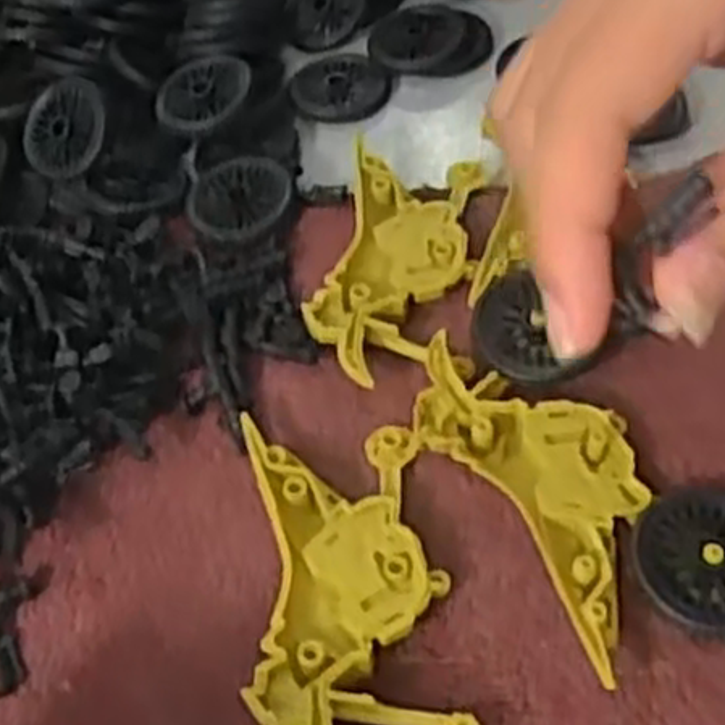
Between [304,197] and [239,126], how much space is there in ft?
0.130

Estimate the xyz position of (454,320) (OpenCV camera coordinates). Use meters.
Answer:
(0.028, -0.013, 0.352)

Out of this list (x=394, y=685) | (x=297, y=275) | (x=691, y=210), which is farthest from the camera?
(x=297, y=275)

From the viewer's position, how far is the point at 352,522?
0.308m

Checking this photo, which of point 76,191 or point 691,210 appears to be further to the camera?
point 76,191

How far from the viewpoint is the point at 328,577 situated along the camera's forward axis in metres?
0.301

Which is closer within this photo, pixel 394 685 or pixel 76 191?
pixel 394 685

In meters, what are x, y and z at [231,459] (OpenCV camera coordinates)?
(-0.038, 0.027, 0.338)

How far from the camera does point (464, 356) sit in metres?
0.341

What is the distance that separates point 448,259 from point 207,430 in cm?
9.1

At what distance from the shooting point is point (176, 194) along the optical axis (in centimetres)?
40.8

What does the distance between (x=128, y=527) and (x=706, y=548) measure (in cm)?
15.4

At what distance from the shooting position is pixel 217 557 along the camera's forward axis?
0.319 m

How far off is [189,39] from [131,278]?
0.414 ft

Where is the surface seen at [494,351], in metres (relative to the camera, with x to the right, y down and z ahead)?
(0.038, -0.004, 0.337)

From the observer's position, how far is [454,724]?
274 millimetres

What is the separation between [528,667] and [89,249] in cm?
19.4

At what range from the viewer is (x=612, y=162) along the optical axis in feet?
0.664

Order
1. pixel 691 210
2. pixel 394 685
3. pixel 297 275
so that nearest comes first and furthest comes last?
pixel 691 210
pixel 394 685
pixel 297 275

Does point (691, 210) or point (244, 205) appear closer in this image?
point (691, 210)

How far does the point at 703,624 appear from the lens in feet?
0.914

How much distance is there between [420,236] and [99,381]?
0.109m

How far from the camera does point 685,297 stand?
20.7cm
